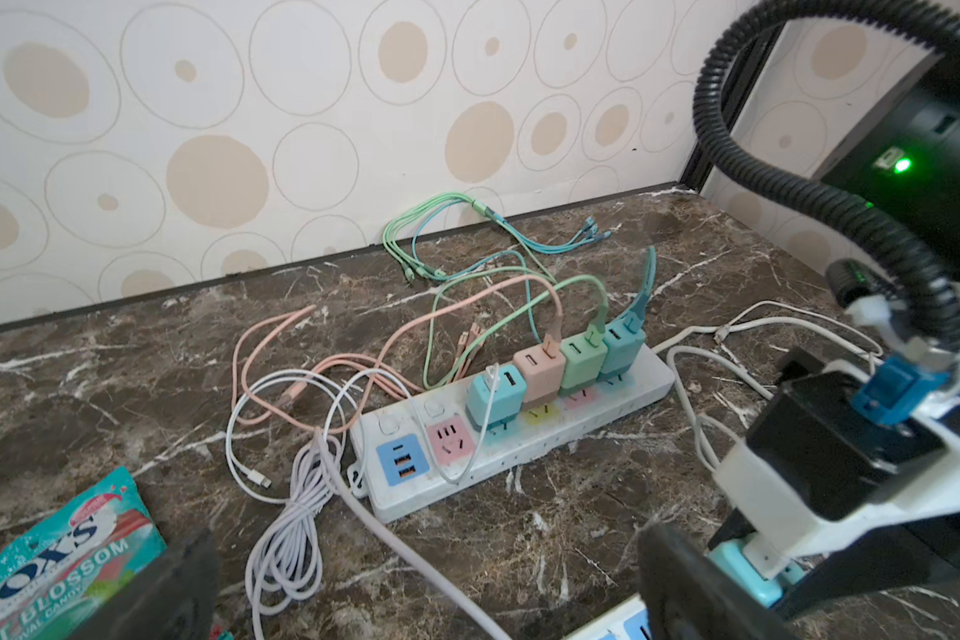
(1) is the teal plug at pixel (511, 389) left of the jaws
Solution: no
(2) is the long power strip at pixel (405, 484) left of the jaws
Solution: yes
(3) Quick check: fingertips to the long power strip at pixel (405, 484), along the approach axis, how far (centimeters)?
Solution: Roughly 17.2 centimeters.
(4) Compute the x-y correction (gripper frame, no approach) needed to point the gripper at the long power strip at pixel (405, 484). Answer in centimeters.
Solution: 1.4 centimeters left / 16.8 centimeters down.
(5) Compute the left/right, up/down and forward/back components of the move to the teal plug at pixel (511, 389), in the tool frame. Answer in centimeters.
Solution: 6.8 centimeters right / 11.3 centimeters down / 20.7 centimeters forward.
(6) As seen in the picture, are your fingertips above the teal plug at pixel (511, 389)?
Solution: No.
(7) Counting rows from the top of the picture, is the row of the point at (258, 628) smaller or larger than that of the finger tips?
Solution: Larger.
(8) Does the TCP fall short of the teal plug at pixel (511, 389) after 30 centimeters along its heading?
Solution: no
